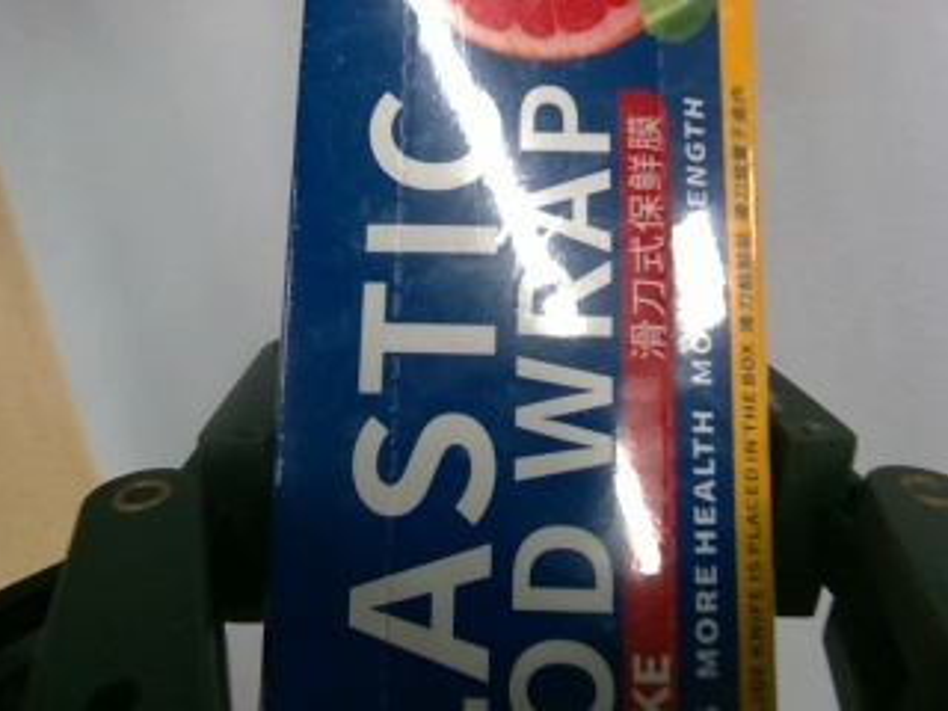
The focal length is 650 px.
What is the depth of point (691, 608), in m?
0.07
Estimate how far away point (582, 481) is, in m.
0.07
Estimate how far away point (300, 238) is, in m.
0.07
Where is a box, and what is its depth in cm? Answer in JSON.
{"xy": [519, 564], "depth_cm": 6.8}
